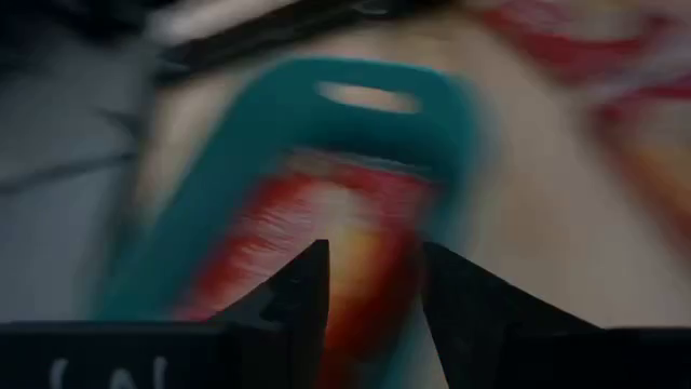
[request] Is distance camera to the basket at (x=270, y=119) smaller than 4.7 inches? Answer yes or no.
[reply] No.
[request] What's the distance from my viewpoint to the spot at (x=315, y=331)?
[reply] The spot at (x=315, y=331) sits about 3.2 inches away.
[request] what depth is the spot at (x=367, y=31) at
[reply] Its depth is about 15.5 inches.
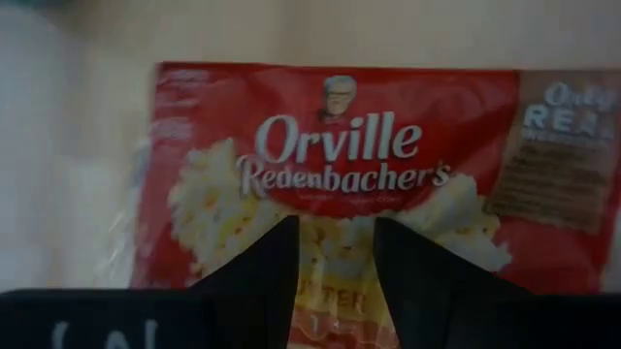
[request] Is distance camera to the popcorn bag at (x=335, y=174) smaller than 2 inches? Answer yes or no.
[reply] No.
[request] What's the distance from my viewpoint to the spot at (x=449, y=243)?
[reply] The spot at (x=449, y=243) sits about 3.9 inches away.
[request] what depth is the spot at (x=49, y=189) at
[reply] Its depth is about 6.4 inches.
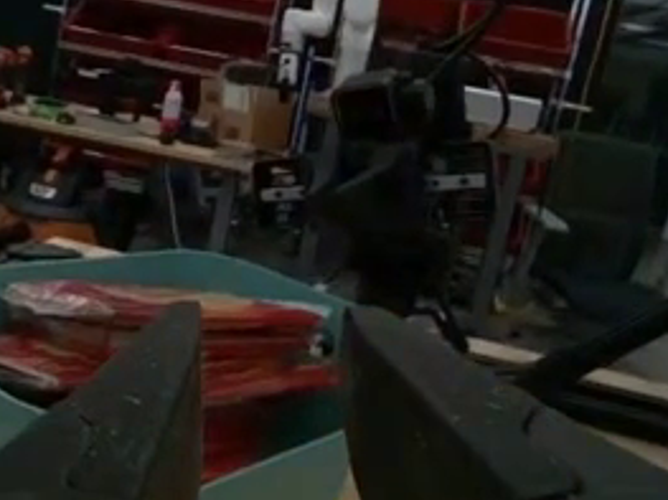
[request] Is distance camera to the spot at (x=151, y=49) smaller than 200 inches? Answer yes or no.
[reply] Yes.
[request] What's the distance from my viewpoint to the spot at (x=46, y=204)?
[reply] The spot at (x=46, y=204) sits about 104.0 inches away.
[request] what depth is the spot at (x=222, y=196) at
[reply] Its depth is about 124.1 inches.
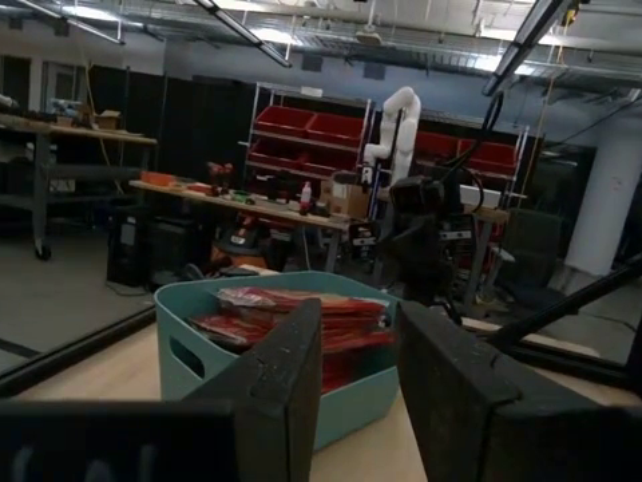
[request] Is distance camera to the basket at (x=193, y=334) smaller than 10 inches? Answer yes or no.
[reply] No.
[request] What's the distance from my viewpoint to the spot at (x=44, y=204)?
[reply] The spot at (x=44, y=204) sits about 125.4 inches away.
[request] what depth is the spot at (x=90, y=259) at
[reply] Its depth is about 130.1 inches.
